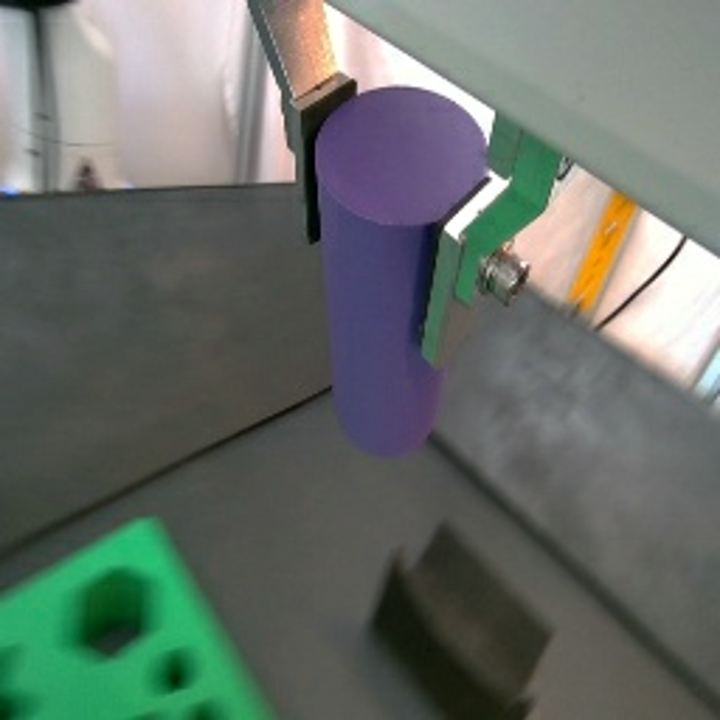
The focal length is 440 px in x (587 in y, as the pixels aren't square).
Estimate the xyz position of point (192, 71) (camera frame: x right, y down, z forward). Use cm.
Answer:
(-35.0, -48.2, 96.2)

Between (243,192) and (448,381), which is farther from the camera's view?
(448,381)

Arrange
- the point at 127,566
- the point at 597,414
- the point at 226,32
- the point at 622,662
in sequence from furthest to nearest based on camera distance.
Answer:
1. the point at 226,32
2. the point at 597,414
3. the point at 622,662
4. the point at 127,566

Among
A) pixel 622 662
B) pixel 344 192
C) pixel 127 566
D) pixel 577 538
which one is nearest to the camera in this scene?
pixel 344 192

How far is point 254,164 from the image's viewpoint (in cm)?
104.0

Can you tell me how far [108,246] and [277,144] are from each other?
0.696 metres

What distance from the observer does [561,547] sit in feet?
1.603

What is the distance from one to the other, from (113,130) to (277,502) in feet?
1.376

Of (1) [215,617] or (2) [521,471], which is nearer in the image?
(1) [215,617]

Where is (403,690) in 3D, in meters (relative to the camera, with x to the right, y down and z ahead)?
(0.042, 0.197, 0.350)

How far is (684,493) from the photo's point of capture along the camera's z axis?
470mm

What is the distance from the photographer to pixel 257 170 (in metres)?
1.047

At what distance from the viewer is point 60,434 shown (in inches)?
14.43

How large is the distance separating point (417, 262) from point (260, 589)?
31.1 centimetres

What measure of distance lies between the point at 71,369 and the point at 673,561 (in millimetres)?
602

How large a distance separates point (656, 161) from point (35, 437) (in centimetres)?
42.3

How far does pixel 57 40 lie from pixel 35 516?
0.377m

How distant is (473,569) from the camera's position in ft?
1.349

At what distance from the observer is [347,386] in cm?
17.5

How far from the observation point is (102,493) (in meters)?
0.384

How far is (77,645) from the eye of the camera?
28.8cm

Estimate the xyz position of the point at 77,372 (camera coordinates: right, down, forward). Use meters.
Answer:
(-0.239, 0.006, 0.380)

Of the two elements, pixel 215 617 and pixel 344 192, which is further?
pixel 215 617
